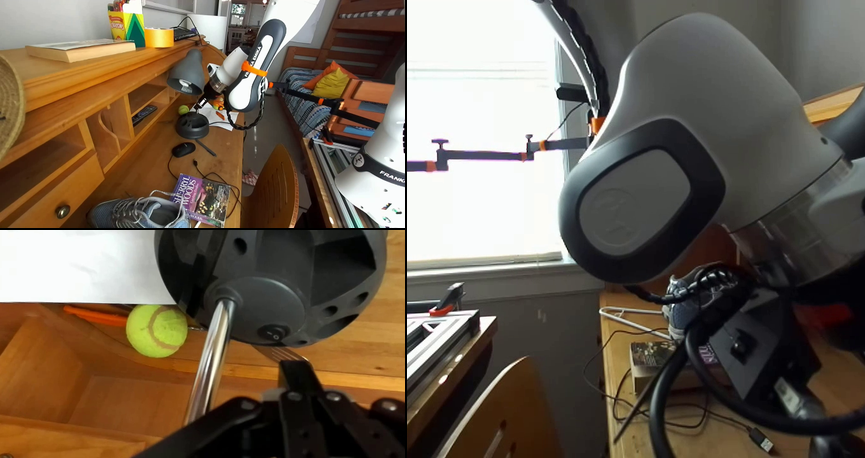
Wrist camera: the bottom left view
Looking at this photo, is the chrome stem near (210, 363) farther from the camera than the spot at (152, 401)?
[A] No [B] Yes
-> [A] No
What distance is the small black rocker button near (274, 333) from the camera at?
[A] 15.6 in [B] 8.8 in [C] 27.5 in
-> [B] 8.8 in
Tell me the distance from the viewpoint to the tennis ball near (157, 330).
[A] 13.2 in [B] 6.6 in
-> [A] 13.2 in
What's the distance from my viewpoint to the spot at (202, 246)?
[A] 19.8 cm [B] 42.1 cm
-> [A] 19.8 cm
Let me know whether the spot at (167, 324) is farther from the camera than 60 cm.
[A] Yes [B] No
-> [B] No
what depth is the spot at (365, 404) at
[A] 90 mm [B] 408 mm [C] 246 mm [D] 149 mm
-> [B] 408 mm
